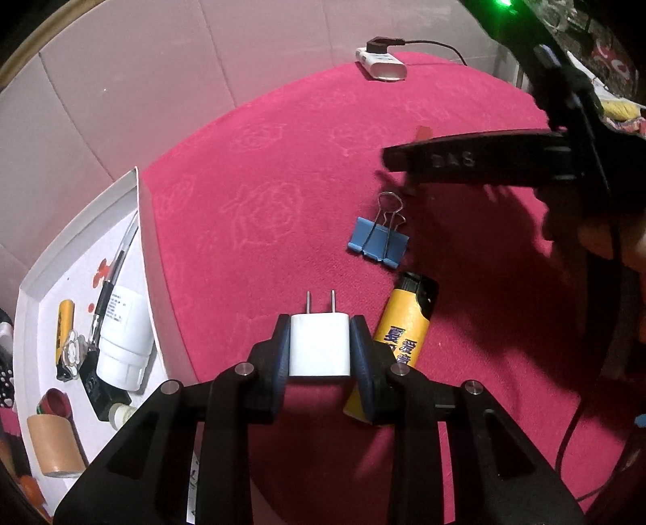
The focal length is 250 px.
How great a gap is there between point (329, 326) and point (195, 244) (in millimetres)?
126

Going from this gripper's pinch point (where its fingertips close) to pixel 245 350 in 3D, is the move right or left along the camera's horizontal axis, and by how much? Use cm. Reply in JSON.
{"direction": "left", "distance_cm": 4.1}

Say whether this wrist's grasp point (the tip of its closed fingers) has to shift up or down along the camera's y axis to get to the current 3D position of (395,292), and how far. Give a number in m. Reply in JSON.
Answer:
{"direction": "up", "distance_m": 0.021}

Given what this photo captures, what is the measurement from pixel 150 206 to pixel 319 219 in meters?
0.16

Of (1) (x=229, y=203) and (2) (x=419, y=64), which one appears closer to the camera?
(1) (x=229, y=203)

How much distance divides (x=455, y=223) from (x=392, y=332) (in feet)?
0.31

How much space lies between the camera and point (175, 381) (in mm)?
67

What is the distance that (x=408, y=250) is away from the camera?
0.15 metres

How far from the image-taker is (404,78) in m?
0.28

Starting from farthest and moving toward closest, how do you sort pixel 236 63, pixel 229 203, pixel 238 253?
pixel 236 63 → pixel 229 203 → pixel 238 253

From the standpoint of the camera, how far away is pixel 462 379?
105mm

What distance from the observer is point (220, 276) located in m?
0.15

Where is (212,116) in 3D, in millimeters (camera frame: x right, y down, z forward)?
(-147, -202, 275)

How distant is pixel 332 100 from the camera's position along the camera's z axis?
259 millimetres

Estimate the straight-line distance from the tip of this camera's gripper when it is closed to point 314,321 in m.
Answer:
0.03

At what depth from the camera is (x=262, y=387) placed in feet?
0.24

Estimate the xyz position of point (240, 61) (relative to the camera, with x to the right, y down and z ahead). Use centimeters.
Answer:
(-10.7, -27.5, 24.2)

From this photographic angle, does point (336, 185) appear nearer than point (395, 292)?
No

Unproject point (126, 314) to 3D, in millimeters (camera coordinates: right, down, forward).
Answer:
(-110, 28, 108)

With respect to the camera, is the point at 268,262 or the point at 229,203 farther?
the point at 229,203

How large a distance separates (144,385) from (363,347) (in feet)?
0.47

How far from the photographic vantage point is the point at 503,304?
4.72 inches

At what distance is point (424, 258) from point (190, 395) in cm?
14.0

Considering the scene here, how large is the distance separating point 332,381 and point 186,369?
0.08 meters

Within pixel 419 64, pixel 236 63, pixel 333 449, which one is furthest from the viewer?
pixel 419 64

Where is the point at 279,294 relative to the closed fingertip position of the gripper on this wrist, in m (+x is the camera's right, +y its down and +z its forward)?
(-0.023, -0.017, 0.013)

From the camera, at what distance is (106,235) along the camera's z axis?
0.644 feet
